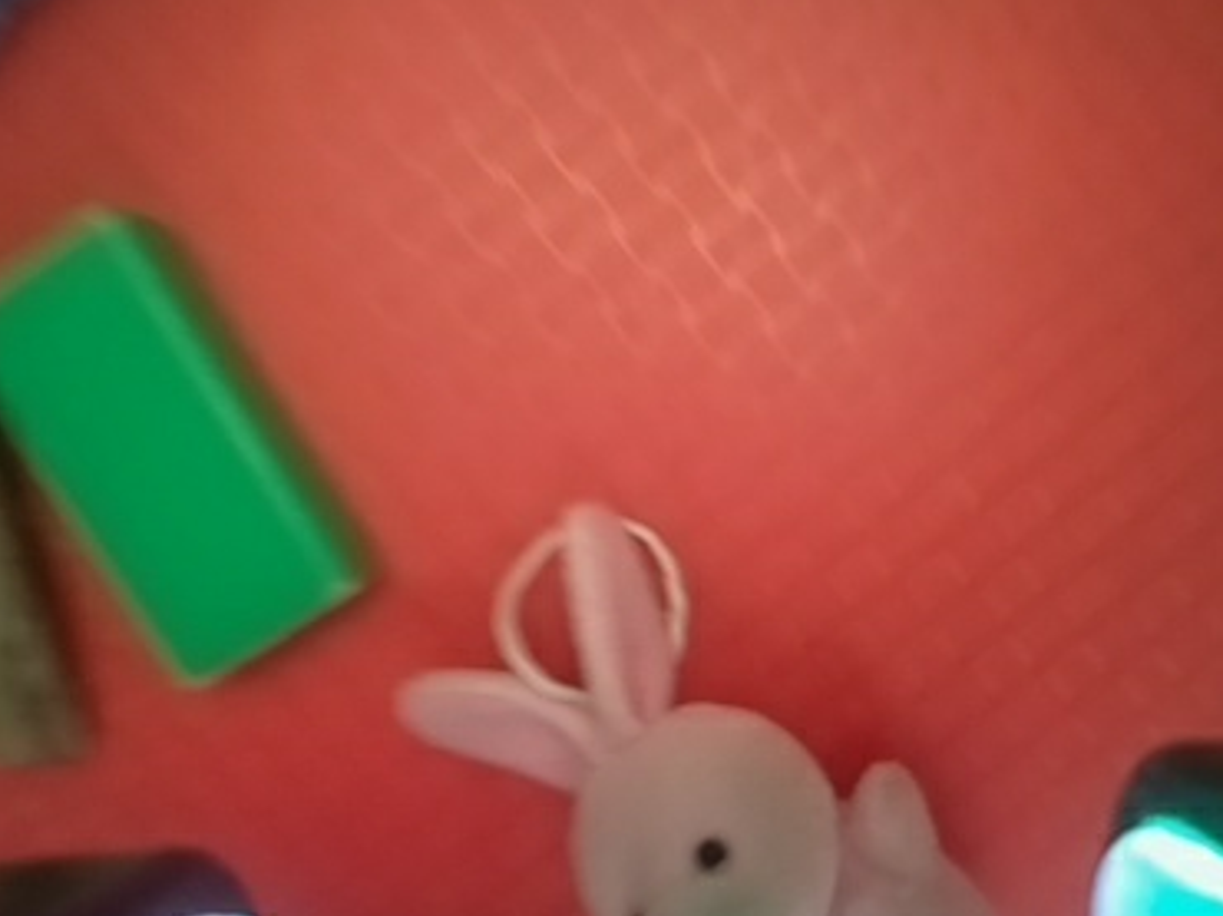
the green block breadth:
3.0 cm
the red tray depth from viewpoint:
15.6 cm
depth of the green block:
14.2 cm
the green block overall length:
6.0 cm
